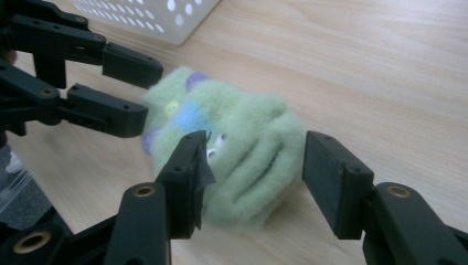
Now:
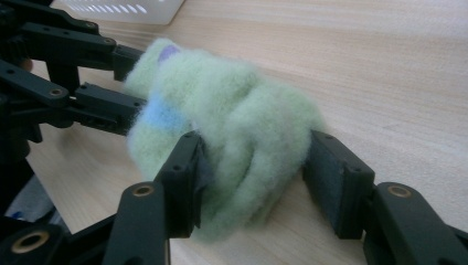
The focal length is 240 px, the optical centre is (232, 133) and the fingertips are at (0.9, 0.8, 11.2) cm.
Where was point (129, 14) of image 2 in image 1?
[144, 29]
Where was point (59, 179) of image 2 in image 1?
[54, 174]
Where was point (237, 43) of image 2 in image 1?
[246, 75]
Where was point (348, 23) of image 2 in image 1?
[336, 78]
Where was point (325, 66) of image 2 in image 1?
[317, 109]
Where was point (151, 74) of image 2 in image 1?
[174, 90]
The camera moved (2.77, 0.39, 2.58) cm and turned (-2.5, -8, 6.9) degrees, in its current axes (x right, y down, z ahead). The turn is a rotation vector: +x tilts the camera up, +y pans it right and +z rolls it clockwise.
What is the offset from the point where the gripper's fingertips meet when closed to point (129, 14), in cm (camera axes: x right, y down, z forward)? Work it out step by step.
Match in image 1: (144, 29)
Lens distortion: small
Without the rotation = (144, 29) rotated by (2.5, 8, -6.9) degrees = (167, 30)
Shift in x = 167 − 129 = 38 px
Pixels from centre = 167 − 232 = -65 px
Depth = (focal length × move right − pixels from centre × move ahead) ÷ shift = (240 × 2.77 − (-65) × 2.58) ÷ 38 = (664.8 − (-167.7)) ÷ 38 = 832.5 ÷ 38 = 21.9 cm
Right of the camera = (x − centre x) × depth ÷ focal length = (129 − 232) × 21.9 ÷ 240 = -9.4 cm
Down from the camera = (y − centre y) × depth ÷ focal length = (14 − 133) × 21.9 ÷ 240 = -10.9 cm
From the fingertips = (right, down, depth) − fingertips = (-9.4, -10.9, 21.9) − (0.9, 0.8, 11.2) = (-10.3, -11.7, 10.7) cm
Is that point where the fingertips would close? no
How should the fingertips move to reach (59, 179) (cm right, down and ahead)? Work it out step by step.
Match in image 1: (54, 174)
Lens distortion: small
Without the rotation = (54, 174) rotated by (2.5, 8, -6.9) degrees = (107, 178)
Shift in x = 107 − 59 = 48 px
Pixels from centre = 107 − 232 = -125 px
Depth = (focal length × move right − pixels from centre × move ahead) ÷ shift = (240 × 2.77 − (-125) × 2.58) ÷ 48 = (664.8 − (-322.5)) ÷ 48 = 987.3 ÷ 48 = 20.6 cm
Right of the camera ≈ -15.1 cm
Down from the camera ≈ 4.0 cm
From the fingertips = (right, down, depth) − fingertips = (-15.1, 4.0, 20.6) − (0.9, 0.8, 11.2) = (-16.0, 3.2, 9.4) cm
Is that point where the fingertips would close? no
